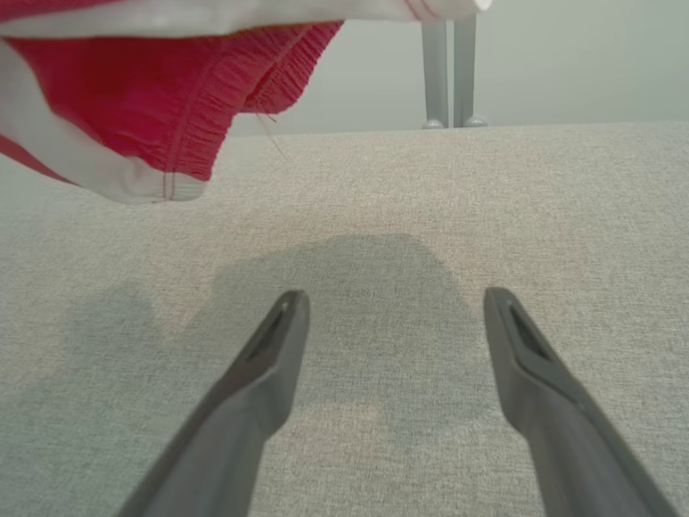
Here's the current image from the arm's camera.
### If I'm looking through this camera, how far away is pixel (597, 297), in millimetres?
It's roughly 226mm from the lens.

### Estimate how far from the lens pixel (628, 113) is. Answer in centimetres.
Maybe 66cm.

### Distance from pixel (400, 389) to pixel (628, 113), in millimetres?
Approximately 679mm.

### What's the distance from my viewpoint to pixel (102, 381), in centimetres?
Its depth is about 24cm.

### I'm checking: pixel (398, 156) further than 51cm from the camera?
No

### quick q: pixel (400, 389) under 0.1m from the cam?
No

